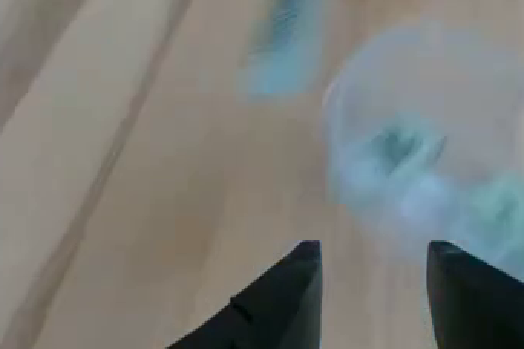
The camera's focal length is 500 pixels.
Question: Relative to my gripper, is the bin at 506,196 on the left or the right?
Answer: right

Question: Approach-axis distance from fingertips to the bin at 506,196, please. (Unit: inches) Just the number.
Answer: 5.1

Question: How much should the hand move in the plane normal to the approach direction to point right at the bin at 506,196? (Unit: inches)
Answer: 3.1 to the right, 1.6 down

